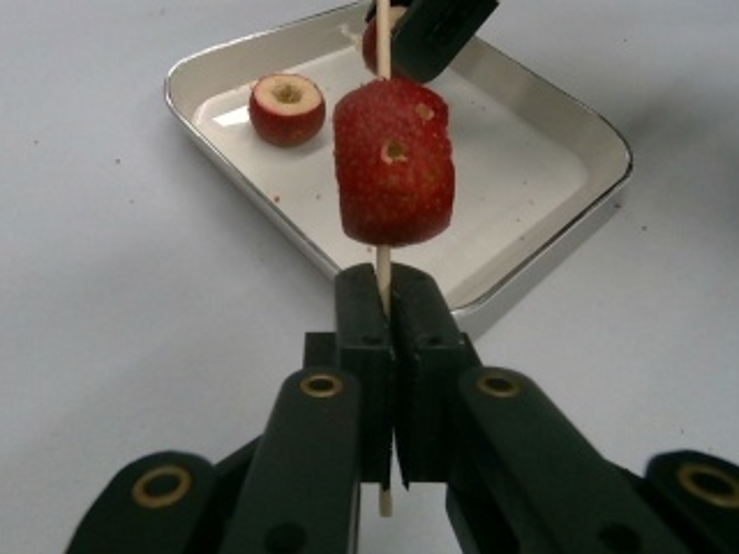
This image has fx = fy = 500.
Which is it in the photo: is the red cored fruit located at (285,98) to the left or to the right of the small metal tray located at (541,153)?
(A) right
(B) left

(B)

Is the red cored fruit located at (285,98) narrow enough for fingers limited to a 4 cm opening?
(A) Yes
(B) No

(A)

